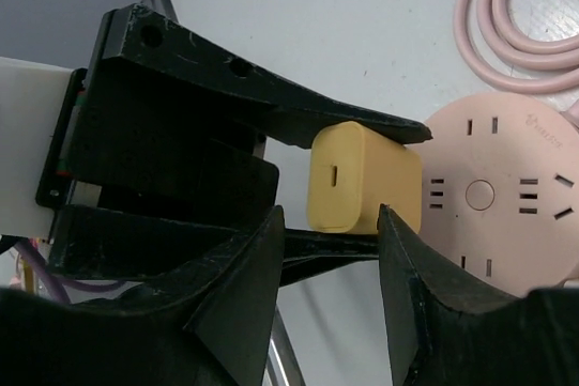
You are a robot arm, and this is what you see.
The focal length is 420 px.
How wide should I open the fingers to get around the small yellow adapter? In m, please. Roughly 0.04 m
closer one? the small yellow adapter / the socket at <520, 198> The small yellow adapter
